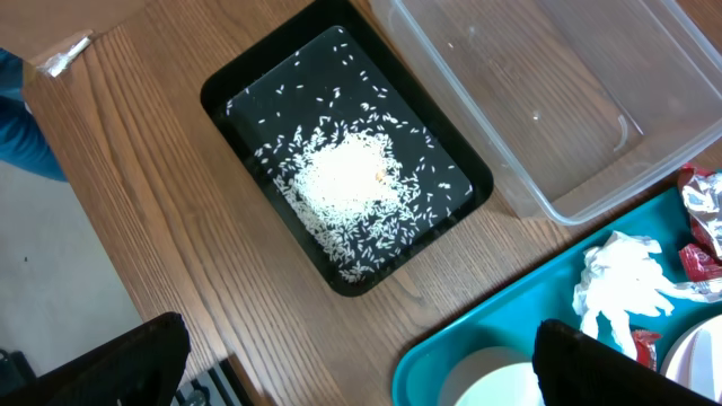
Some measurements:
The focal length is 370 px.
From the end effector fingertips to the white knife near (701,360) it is 0.41 m.
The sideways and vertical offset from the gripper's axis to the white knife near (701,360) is 0.31 m to the right and 0.21 m down.
